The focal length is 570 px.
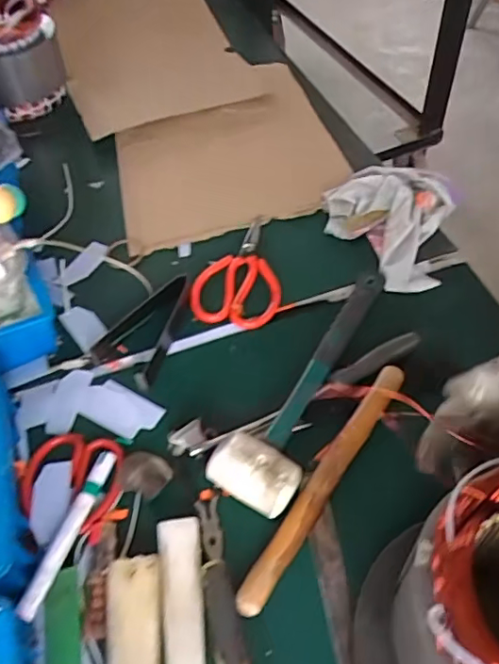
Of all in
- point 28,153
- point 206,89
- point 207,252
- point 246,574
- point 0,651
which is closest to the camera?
point 0,651

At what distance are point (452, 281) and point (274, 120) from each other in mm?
345

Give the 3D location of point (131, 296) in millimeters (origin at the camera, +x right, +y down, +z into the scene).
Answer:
(-132, -41, 648)

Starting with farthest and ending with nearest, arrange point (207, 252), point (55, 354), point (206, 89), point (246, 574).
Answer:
point (206, 89)
point (207, 252)
point (55, 354)
point (246, 574)

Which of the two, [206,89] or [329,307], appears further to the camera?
[206,89]

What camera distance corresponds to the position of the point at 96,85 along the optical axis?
1026 millimetres

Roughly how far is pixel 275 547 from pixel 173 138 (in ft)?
1.89

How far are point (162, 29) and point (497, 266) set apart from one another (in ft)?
3.84

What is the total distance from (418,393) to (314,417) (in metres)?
0.11

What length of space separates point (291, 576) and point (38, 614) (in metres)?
0.20

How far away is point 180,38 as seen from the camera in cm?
95.7

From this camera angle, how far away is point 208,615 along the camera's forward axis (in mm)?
436

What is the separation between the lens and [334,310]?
61.3 centimetres

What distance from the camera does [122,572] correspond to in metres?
0.45

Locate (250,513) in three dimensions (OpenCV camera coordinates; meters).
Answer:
(0.001, 0.154, 0.488)

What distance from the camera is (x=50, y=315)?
55.4 cm

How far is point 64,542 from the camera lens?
473mm

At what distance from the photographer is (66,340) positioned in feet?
1.98

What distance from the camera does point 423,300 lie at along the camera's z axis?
61.1 centimetres

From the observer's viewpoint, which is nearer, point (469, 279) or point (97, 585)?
point (97, 585)

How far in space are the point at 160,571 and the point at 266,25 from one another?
3.041ft

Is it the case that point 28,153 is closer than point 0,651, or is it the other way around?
point 0,651

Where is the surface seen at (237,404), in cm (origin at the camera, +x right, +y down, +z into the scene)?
(-1.2, 7.5, 59.4)
